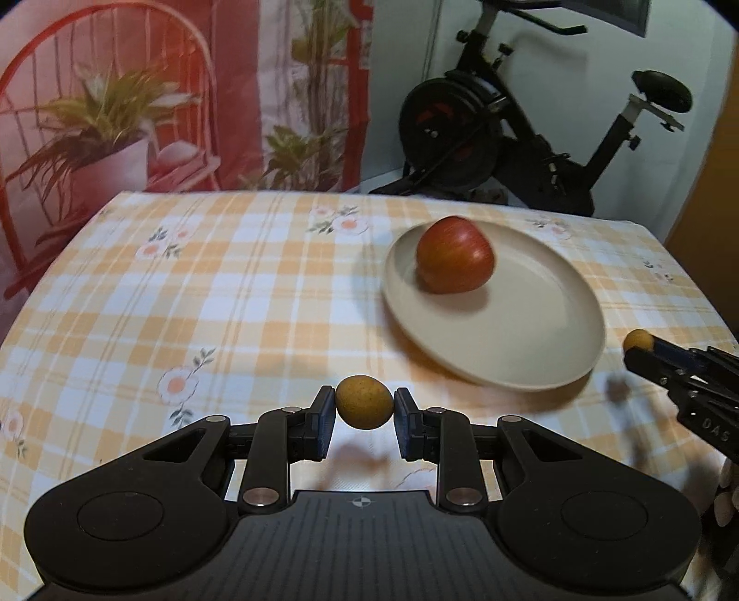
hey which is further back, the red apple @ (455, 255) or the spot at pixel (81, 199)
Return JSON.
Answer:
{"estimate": "spot at pixel (81, 199)"}
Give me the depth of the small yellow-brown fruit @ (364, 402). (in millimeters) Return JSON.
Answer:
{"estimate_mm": 142}
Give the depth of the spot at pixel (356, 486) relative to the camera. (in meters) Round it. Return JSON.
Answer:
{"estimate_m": 0.18}
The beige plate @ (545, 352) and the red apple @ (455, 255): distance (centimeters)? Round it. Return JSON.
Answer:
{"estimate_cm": 11}
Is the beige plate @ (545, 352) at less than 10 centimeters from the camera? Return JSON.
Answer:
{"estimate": false}
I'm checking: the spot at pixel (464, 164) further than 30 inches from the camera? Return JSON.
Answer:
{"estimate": true}
